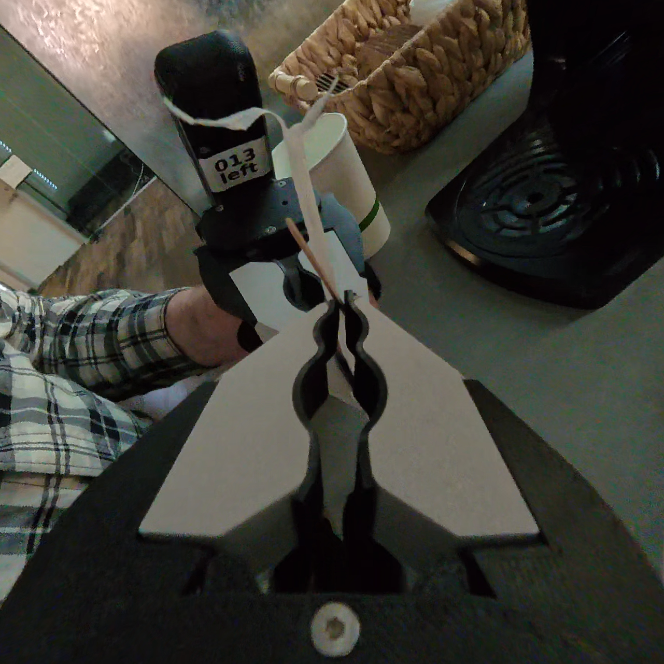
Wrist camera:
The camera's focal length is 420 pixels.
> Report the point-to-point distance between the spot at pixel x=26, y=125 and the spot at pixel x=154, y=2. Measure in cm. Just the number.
569.7
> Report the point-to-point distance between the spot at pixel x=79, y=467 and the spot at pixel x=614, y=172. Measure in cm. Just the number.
39.2
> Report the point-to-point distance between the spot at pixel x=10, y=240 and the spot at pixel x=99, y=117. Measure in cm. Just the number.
549.2
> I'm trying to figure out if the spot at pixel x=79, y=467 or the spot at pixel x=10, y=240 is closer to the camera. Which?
spot at pixel x=79, y=467
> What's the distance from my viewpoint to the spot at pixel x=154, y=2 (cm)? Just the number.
58.5
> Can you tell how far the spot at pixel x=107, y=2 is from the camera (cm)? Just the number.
56.6
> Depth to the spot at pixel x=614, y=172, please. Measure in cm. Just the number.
28.0
